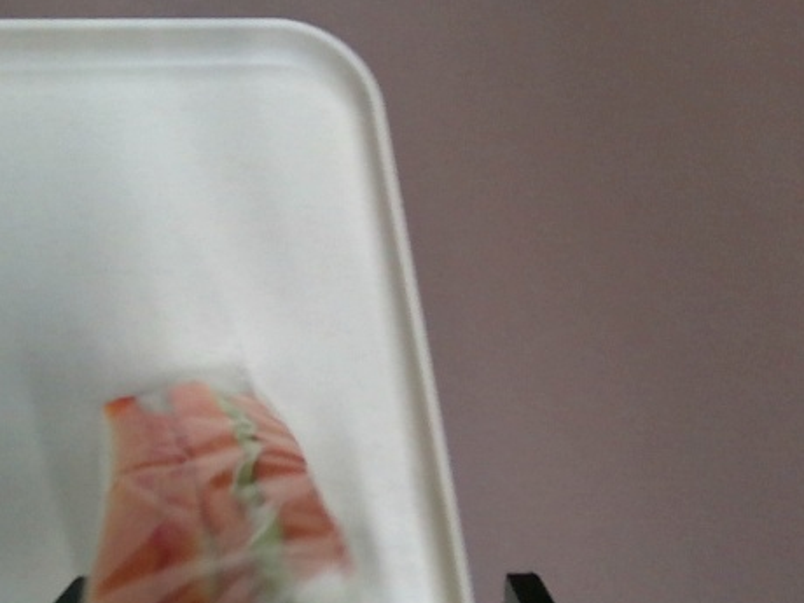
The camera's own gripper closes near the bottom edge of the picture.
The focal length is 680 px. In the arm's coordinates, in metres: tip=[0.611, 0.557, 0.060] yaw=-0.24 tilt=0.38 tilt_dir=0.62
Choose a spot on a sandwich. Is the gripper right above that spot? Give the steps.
Sandwich: pixel (219, 568)
Spot straight below the gripper: (315, 581)
Offset right in the picture ≈ -0.022 m
Offset up in the picture ≈ 0.006 m
Picture right, in the arm's axes = (cos(yaw), sin(yaw)) = (cos(-0.24), sin(-0.24)) = (0.971, -0.238)
Picture up, in the arm's axes = (-sin(yaw), cos(yaw)) = (0.238, 0.971)
Move = offset right × picture right + offset up × picture up = -0.022 × (0.971, -0.238) + 0.006 × (0.238, 0.971) = (-0.020, 0.011) m
Goal = tip + move = (0.611, 0.557) + (-0.020, 0.011) = (0.591, 0.568) m
Distance to move = √((-0.020)² + 0.011²) = 0.023 m
Lined up (within 0.02 m)? 0.023 ≥ 0.02, so no
